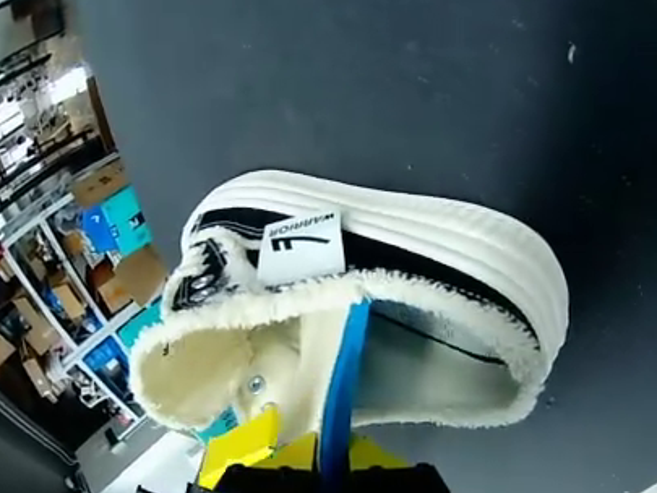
Question: Give the depth of pixel column 257, row 78 relative to the camera. [mm]
Answer: 171 mm

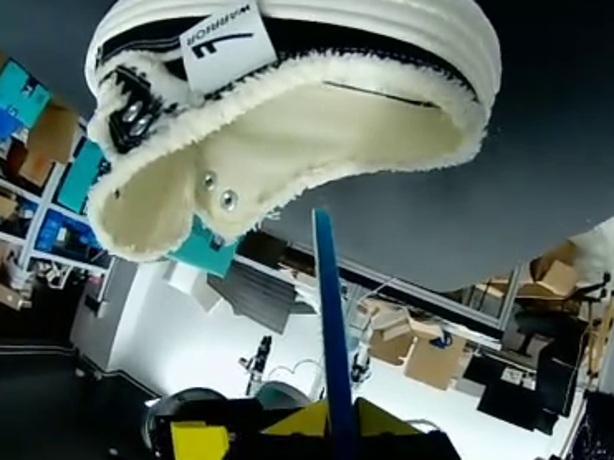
Question: Give the depth of pixel column 517, row 306 relative to the camera. [mm]
Answer: 2020 mm

